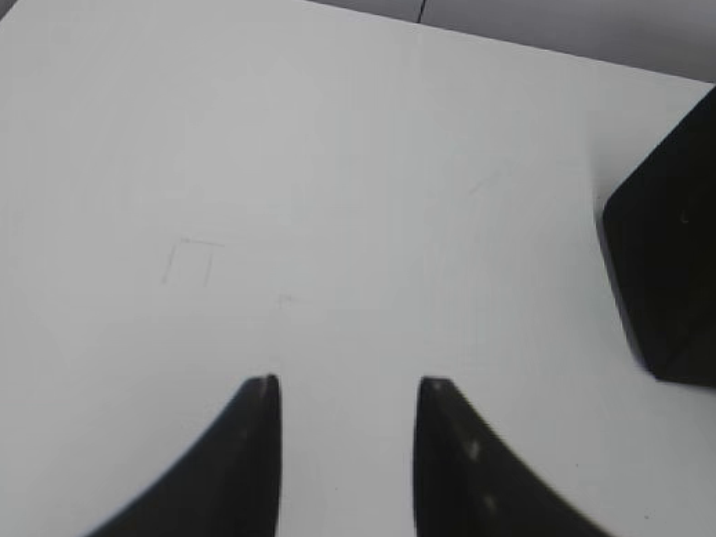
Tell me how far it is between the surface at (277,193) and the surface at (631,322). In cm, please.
Straight-line distance, the surface at (277,193) to the surface at (631,322): 24.6 cm.
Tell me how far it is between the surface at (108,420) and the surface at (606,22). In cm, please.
Straight-line distance, the surface at (108,420) to the surface at (606,22): 63.4 cm.
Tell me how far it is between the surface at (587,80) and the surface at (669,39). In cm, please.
Straight-line distance, the surface at (587,80) to the surface at (669,39): 17.0 cm.
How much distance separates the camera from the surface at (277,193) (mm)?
The z-distance from the camera to the surface at (277,193) is 463 mm.
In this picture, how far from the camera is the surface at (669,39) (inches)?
Looking through the camera, the surface at (669,39) is about 28.7 in away.
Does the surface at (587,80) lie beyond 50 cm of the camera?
Yes.
